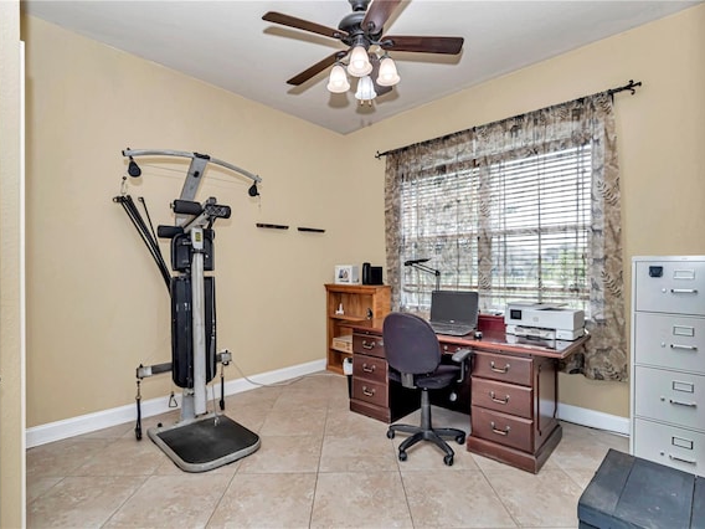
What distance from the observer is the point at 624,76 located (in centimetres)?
251

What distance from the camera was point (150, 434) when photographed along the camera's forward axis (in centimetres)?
257

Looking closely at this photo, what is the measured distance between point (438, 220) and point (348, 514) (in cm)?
257

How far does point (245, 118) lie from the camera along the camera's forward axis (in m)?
3.63

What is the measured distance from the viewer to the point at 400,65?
9.88ft

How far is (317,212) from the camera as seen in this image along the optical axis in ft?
14.1

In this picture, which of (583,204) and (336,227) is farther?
(336,227)

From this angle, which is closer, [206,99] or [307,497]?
[307,497]

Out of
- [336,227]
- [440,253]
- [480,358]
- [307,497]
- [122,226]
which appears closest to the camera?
[307,497]

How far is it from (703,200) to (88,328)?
441cm

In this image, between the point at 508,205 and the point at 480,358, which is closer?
the point at 480,358

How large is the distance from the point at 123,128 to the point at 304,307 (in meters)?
2.41

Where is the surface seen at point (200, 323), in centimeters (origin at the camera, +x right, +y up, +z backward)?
(-111, -43, -261)

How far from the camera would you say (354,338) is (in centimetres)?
308

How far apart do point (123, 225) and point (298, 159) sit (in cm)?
195

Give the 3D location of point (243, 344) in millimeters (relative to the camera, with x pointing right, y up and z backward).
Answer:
(-1090, -805, -3569)

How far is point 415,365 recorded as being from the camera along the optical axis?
224 cm

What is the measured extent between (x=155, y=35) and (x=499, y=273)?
332 centimetres

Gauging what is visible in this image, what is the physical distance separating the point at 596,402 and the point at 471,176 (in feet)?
6.96

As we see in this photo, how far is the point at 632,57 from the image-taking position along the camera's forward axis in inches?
97.6

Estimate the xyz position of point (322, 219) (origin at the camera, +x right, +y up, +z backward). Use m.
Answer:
(-0.37, 0.56, -4.36)

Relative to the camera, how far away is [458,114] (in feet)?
11.2

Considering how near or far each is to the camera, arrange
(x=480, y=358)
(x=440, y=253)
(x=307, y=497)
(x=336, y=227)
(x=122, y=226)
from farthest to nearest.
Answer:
(x=336, y=227) → (x=440, y=253) → (x=122, y=226) → (x=480, y=358) → (x=307, y=497)
